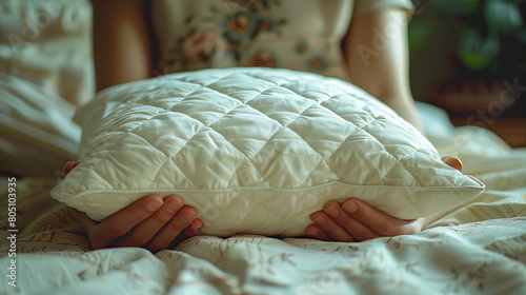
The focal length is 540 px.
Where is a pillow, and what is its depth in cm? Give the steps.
Pixel: (254, 150)
Edges: (80, 143), (481, 184)
Apparent span = sqrt((481 - 80)**2 + (184 - 143)**2) = 403 px
True span ~ 37.0 cm
Distance = focal length * true span / apparent span = 540 * 37.0 / 403 = 49.6 cm
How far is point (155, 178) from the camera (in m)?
0.475
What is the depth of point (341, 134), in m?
0.504
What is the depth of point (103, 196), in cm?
46.2
